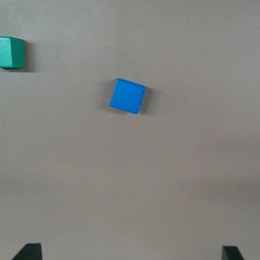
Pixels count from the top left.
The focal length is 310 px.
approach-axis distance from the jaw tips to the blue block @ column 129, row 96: 376 millimetres
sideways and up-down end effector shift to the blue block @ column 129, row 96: left 31 millimetres, up 93 millimetres
